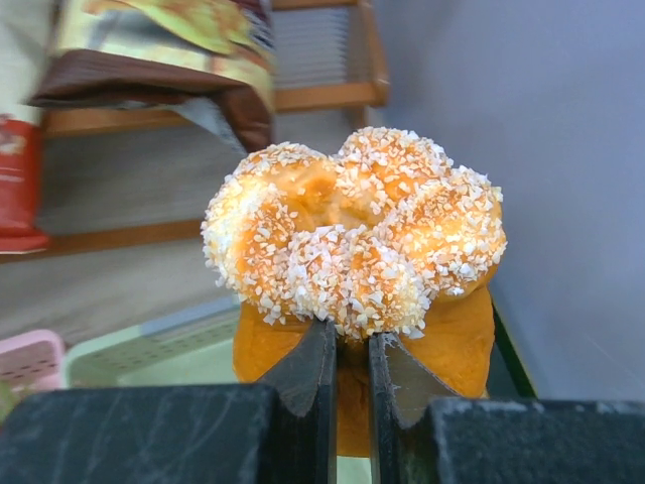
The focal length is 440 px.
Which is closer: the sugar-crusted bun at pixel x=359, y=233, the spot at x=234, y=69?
sugar-crusted bun at pixel x=359, y=233
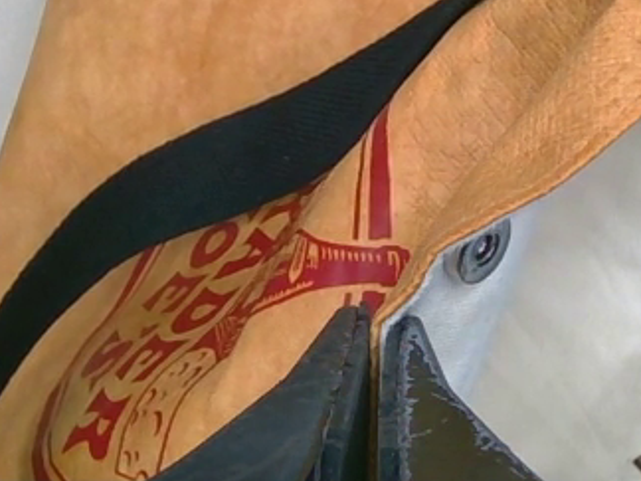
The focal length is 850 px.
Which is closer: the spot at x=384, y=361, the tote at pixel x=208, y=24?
spot at x=384, y=361
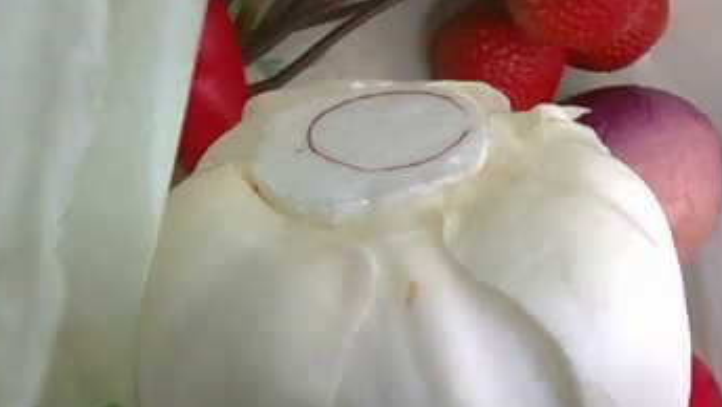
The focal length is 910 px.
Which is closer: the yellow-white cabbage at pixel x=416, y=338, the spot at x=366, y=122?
yellow-white cabbage at pixel x=416, y=338
